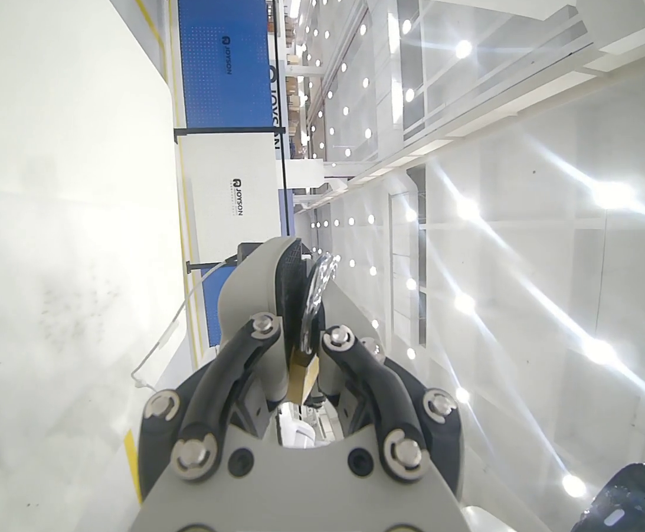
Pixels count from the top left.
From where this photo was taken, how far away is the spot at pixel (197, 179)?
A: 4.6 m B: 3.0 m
B
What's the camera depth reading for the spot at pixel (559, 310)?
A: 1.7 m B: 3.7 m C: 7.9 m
B
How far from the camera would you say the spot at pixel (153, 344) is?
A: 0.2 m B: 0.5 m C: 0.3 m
B
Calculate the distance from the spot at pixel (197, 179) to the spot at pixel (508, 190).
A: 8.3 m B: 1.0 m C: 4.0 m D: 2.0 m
C
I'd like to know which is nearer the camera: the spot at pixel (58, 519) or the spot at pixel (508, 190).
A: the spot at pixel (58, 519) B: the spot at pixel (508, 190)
A
